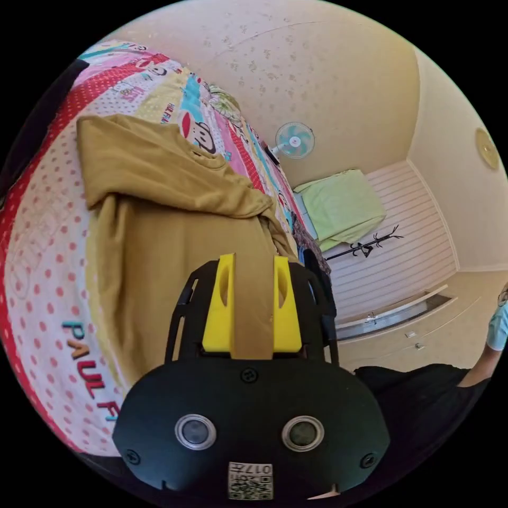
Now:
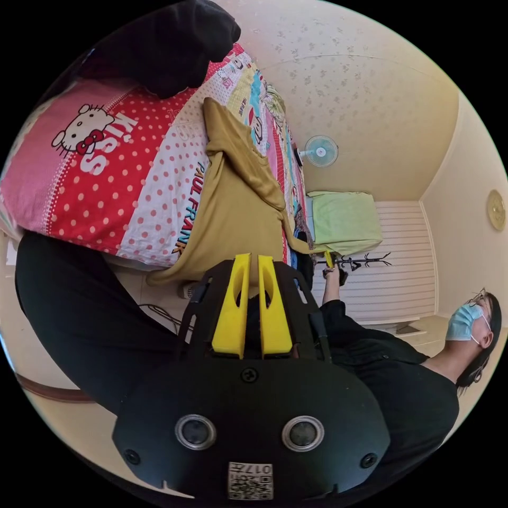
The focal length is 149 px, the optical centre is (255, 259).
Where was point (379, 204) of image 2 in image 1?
[370, 176]
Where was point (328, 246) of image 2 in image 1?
[333, 239]
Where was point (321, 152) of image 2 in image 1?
[296, 141]
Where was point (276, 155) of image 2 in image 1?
[244, 164]
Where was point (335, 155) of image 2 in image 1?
[312, 139]
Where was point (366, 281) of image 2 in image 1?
[382, 261]
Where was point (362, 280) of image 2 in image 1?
[378, 262]
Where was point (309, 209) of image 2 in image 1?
[301, 206]
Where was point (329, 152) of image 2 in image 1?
[305, 138]
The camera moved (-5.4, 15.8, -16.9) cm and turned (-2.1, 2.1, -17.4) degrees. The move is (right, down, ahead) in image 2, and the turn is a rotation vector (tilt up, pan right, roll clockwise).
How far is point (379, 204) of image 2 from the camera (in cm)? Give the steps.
Match in image 1: (370, 176)
Lens distortion: too large to triangulate
Depth ≈ 185.0 cm
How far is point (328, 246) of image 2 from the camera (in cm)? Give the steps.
Match in image 1: (333, 239)
Lens distortion: too large to triangulate
Depth ≈ 195.7 cm
